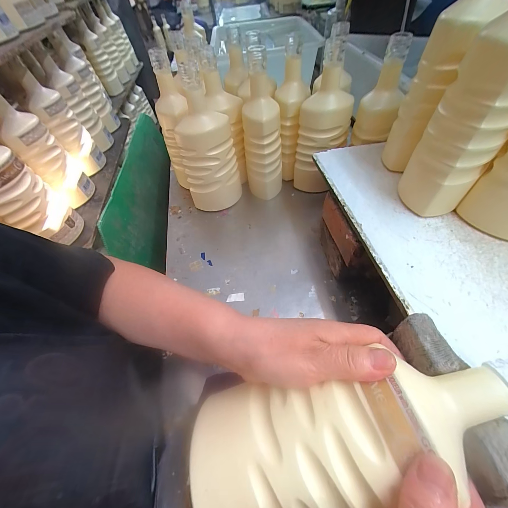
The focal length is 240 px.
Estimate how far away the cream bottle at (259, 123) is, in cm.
47.1
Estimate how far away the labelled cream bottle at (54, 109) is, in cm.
54.4
